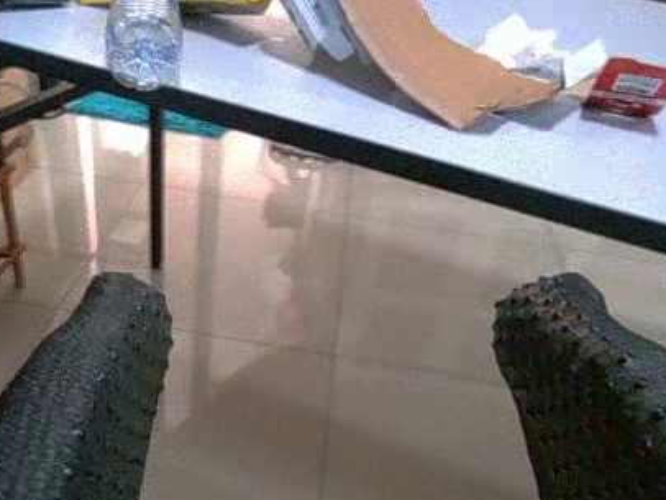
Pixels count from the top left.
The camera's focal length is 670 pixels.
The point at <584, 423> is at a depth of 79 millimetres.
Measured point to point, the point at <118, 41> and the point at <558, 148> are 278 millimetres apart.
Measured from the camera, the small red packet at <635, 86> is 450 millimetres away.
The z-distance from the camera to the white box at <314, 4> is 443 millimetres.
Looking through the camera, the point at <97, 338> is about 77 millimetres away.
